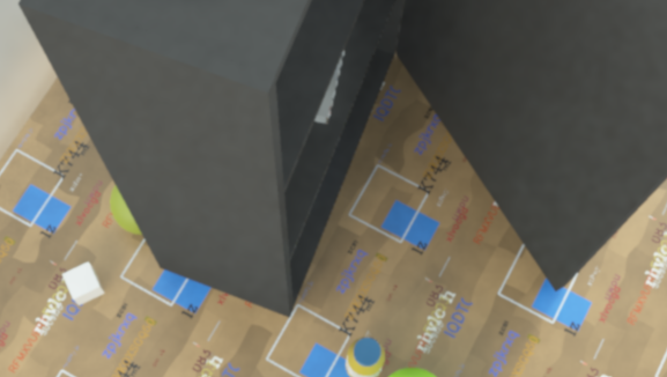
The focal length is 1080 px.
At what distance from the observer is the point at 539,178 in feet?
3.808

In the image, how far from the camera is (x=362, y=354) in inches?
46.53

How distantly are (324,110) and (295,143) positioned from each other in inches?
9.18

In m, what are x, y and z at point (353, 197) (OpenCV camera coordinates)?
(0.024, 0.011, 1.337)

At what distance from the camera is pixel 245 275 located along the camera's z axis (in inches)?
45.75

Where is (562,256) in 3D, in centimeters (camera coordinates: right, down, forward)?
(25.7, 7.6, 121.7)

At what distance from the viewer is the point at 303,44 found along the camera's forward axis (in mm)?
908

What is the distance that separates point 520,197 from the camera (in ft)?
4.077

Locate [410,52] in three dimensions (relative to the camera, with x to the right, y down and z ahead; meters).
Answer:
(0.096, -0.169, 1.338)

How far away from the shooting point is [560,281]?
126.7cm

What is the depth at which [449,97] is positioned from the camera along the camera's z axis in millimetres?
1294

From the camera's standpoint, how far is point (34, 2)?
2.206ft

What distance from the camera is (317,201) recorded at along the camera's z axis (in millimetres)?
1322

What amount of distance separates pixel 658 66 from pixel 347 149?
574 millimetres
